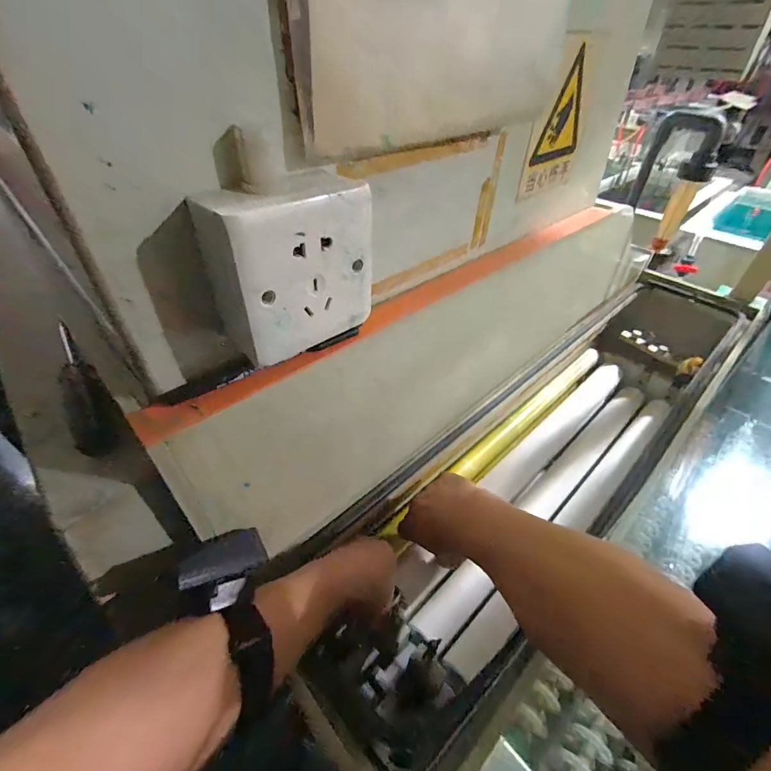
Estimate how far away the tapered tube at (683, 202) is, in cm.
80.5
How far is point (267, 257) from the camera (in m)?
0.201
